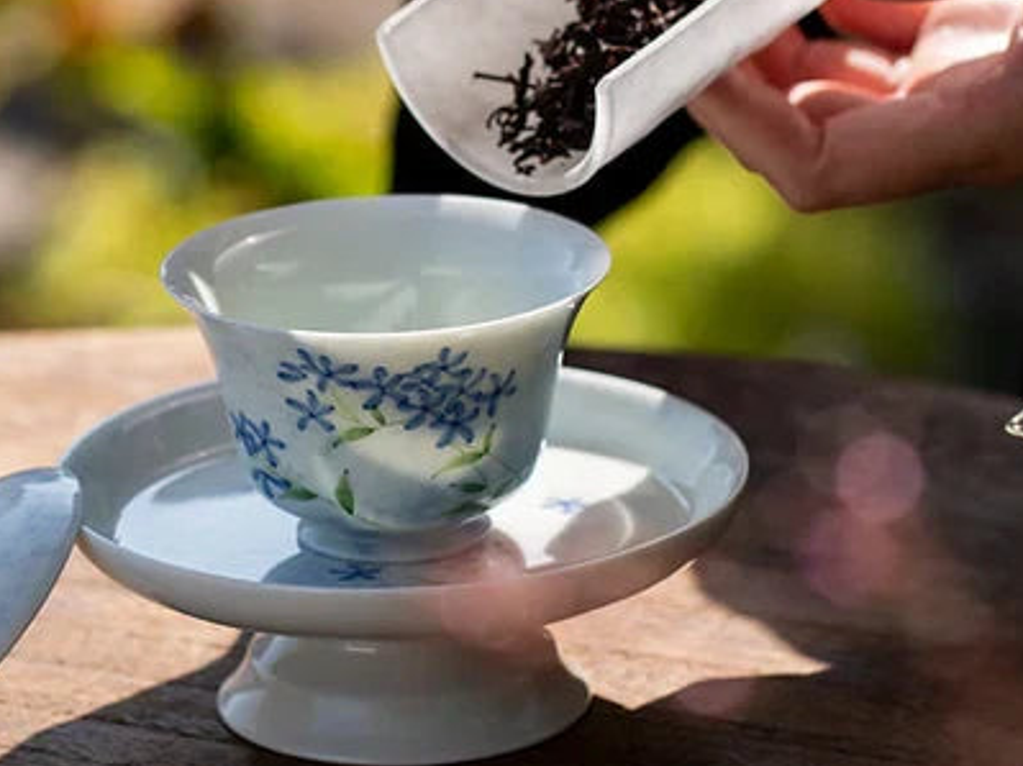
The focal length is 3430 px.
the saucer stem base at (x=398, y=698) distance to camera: 67.7cm
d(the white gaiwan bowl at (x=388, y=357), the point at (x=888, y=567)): 17.3cm
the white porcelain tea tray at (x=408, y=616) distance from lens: 63.8cm
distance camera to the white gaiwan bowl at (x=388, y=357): 65.0cm
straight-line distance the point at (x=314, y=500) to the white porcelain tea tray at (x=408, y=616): 4.3cm
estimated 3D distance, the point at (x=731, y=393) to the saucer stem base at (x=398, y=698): 22.2cm
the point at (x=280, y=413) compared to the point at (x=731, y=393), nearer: the point at (x=280, y=413)
